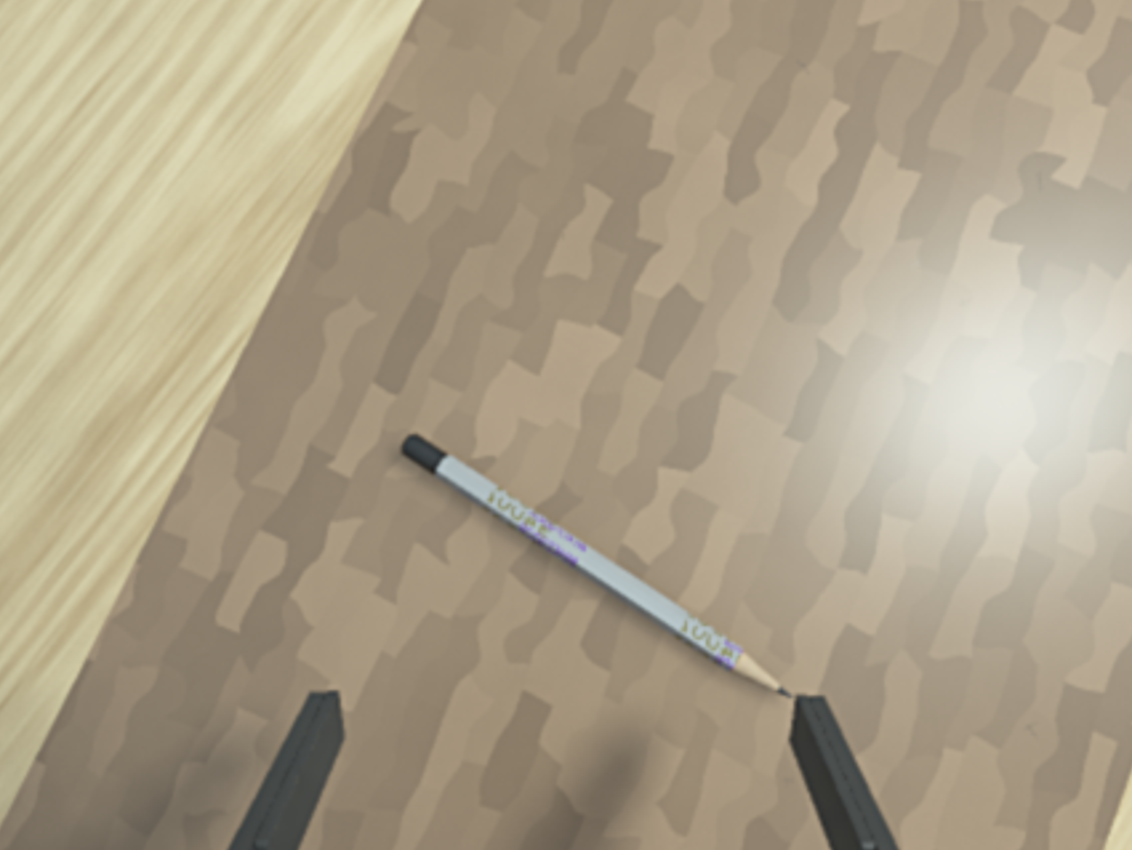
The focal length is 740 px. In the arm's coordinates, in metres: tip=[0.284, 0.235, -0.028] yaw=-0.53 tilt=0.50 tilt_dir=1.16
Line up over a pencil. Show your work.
Pencil: pixel (587, 560)
Spot straight below the gripper: (581, 674)
Error right in the picture ≈ 0.002 m
Error up in the picture ≈ 0.030 m
Picture right, in the arm's axes = (cos(yaw), sin(yaw)) = (cos(-0.53), sin(-0.53)) = (0.863, -0.506)
Picture up, in the arm's axes = (-sin(yaw), cos(yaw)) = (0.506, 0.863)
Move = error right × picture right + error up × picture up = 0.002 × (0.863, -0.506) + 0.030 × (0.506, 0.863) = (0.017, 0.025) m
Goal = tip + move = (0.284, 0.235) + (0.017, 0.025) = (0.301, 0.260) m
Distance to move = √(0.017² + 0.025²) = 0.030 m
Lined up already (within 0.02 m)? 0.030 ≥ 0.02, so no
